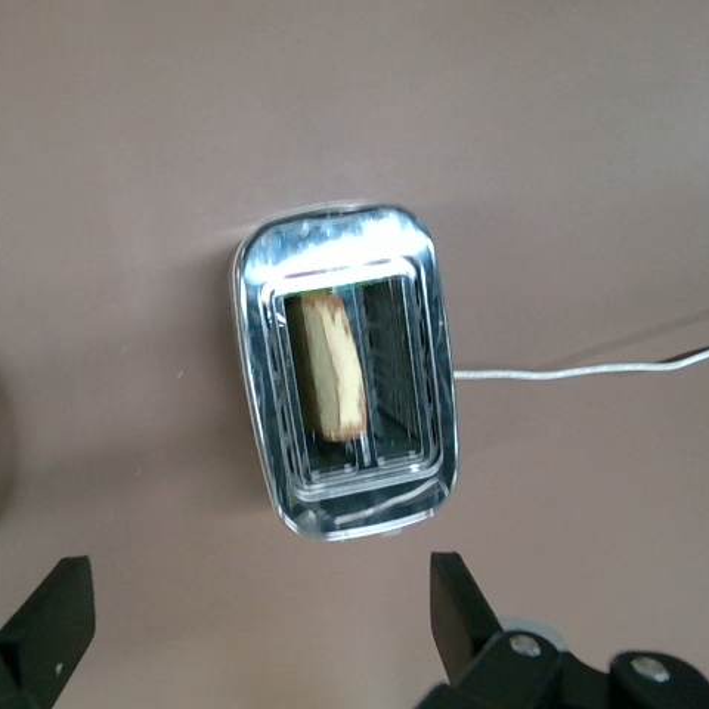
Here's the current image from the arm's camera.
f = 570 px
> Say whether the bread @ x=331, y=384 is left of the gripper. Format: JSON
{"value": false}
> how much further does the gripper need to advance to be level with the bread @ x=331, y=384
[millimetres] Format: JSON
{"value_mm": 260}
